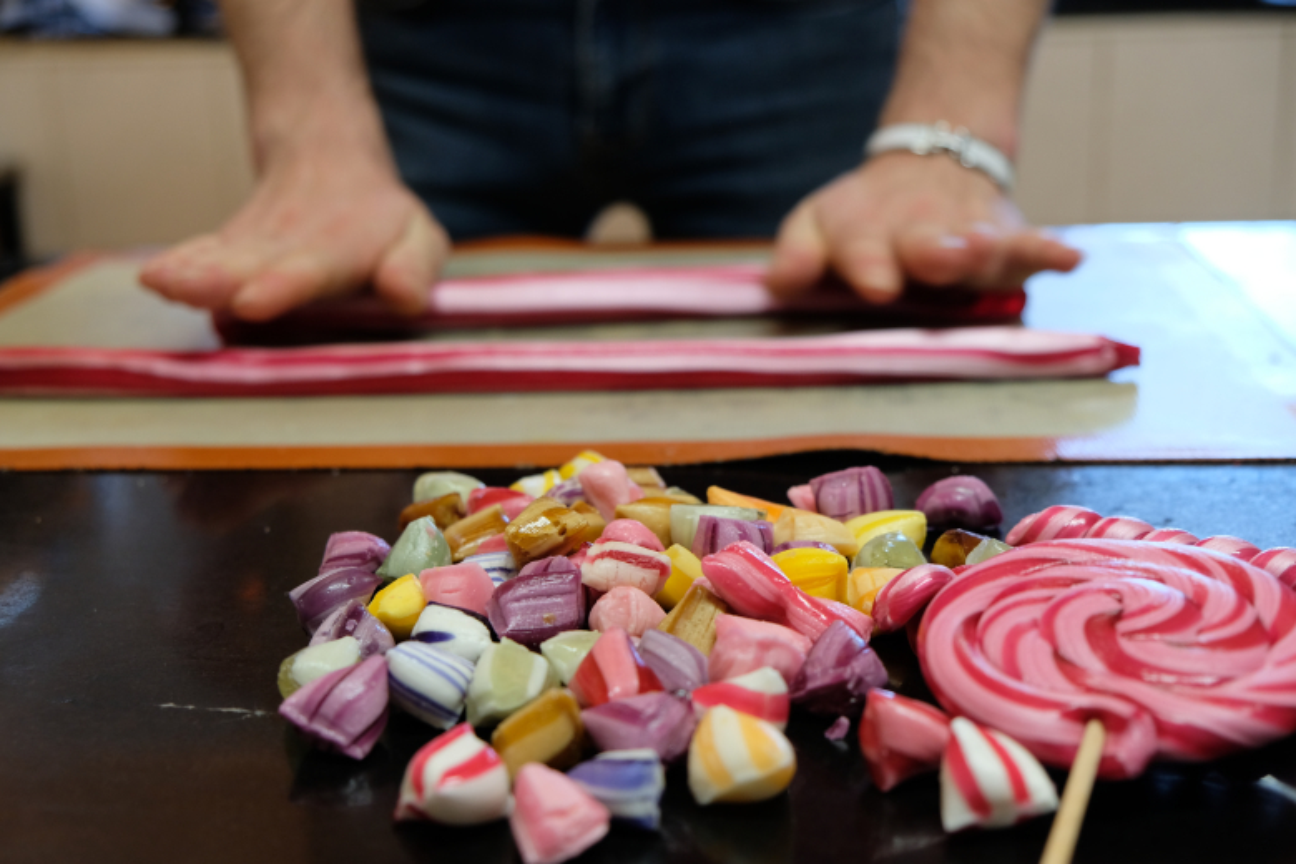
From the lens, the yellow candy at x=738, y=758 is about 316 millimeters away.
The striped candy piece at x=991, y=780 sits 309 millimeters from the camera.
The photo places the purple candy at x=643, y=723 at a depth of 329 millimeters.
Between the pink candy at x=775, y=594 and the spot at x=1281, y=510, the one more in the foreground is the pink candy at x=775, y=594.
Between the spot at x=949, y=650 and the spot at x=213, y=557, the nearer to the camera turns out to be the spot at x=949, y=650.
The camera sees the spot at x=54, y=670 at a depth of 369 millimeters.
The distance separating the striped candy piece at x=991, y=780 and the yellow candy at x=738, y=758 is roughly 44 millimeters.
